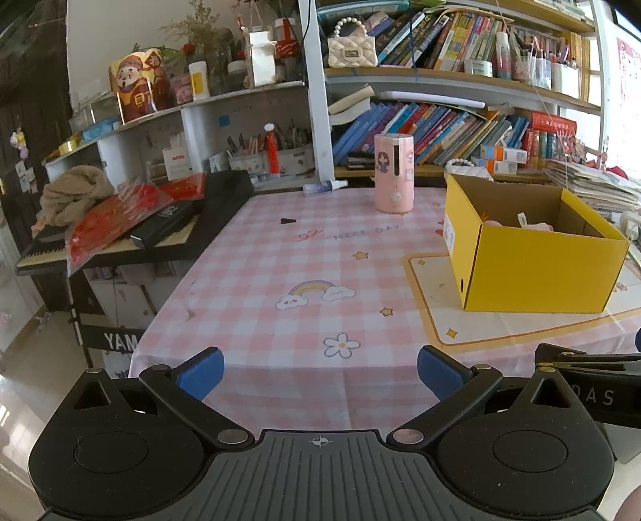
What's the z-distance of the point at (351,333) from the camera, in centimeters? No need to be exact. About 33cm.
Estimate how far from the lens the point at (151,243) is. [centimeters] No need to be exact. The camera is 56cm from the point at (151,243).
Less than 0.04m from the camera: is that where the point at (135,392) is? nope
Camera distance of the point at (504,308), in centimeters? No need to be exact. It's 33cm away.
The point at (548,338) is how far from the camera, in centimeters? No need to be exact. About 28cm.
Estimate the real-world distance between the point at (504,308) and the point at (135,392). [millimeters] About 381mm, straight-line.
